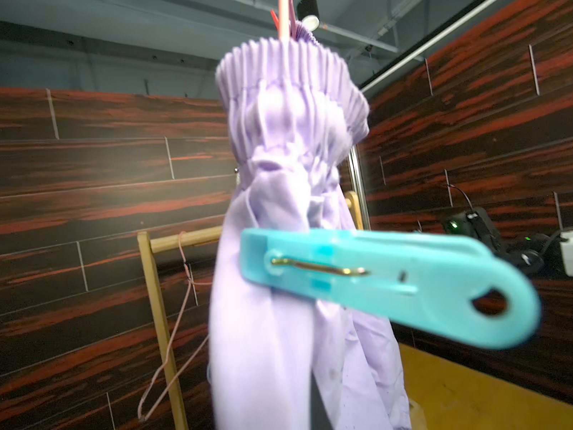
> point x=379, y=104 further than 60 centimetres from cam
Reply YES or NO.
YES.
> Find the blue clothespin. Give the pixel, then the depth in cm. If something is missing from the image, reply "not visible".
x=377, y=283, 7 centimetres
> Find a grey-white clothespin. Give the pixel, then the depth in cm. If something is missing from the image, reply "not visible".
not visible
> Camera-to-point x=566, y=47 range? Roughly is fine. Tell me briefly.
Roughly 54 centimetres.
